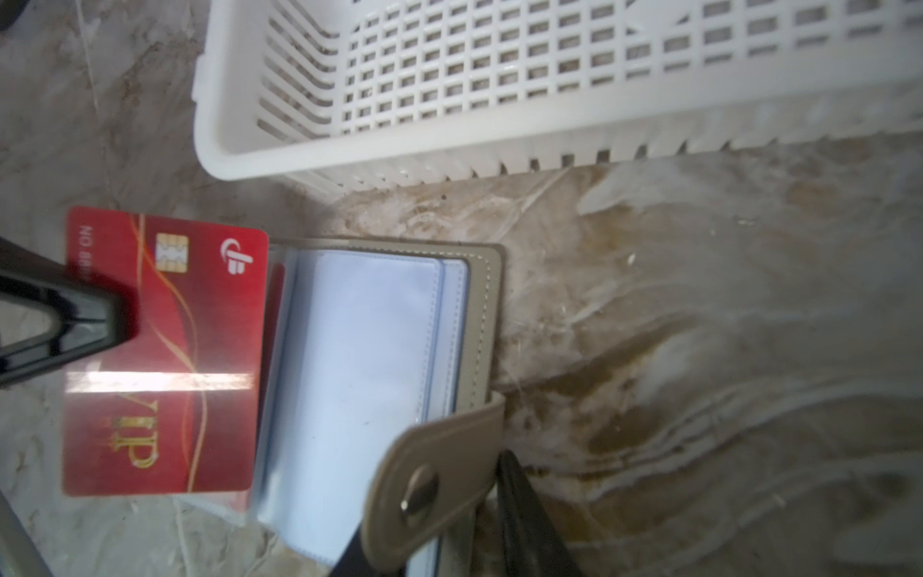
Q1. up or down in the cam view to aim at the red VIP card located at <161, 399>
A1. up

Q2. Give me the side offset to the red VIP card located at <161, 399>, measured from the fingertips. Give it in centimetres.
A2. left 9.5

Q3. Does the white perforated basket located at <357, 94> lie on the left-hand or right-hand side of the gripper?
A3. left

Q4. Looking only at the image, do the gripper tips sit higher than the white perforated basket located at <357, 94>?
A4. no

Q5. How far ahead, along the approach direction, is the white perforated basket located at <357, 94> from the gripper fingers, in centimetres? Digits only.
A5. 8.8

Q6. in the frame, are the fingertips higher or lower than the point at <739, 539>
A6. higher

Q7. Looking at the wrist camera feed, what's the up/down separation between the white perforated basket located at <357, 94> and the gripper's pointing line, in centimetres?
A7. up 9.4

